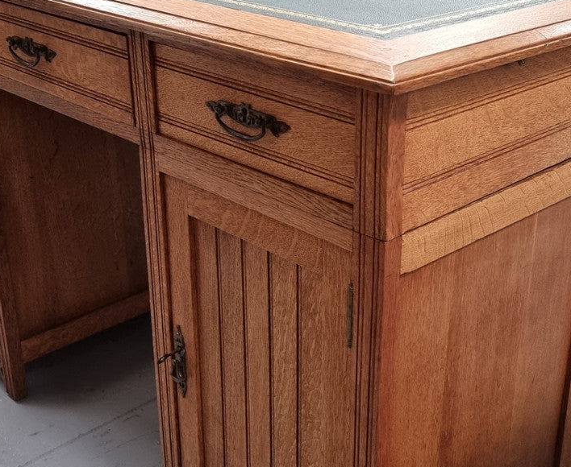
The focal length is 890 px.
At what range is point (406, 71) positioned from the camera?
95 cm

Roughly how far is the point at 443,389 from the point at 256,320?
30 centimetres

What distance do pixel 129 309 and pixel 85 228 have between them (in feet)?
0.94

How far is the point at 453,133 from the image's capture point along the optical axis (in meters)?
1.09

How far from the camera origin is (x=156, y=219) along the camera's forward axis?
144 cm

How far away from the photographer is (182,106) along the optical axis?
4.26 ft

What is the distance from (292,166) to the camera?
1.15 m

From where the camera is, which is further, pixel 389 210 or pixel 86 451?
pixel 86 451

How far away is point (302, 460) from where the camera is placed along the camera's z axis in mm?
1354

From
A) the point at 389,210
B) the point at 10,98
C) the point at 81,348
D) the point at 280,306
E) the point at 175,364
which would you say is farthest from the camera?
the point at 81,348

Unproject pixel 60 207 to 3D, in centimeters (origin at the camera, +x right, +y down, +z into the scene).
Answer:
(-55, -6, 219)

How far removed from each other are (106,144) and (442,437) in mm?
1276

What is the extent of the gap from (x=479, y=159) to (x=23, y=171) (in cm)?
126

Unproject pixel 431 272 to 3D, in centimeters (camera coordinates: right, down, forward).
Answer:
(19, 5, 116)

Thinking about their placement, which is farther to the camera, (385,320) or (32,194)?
(32,194)

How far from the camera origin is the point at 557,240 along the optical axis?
4.54 feet

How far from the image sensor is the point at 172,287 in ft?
4.83

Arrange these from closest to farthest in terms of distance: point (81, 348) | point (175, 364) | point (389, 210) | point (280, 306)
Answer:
point (389, 210)
point (280, 306)
point (175, 364)
point (81, 348)

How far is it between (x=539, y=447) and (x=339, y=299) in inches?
25.2

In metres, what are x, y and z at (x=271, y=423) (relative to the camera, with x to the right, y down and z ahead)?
(-0.02, 0.30, 1.39)

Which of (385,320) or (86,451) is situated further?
(86,451)

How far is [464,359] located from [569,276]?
0.28 metres

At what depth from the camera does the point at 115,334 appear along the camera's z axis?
8.20 feet
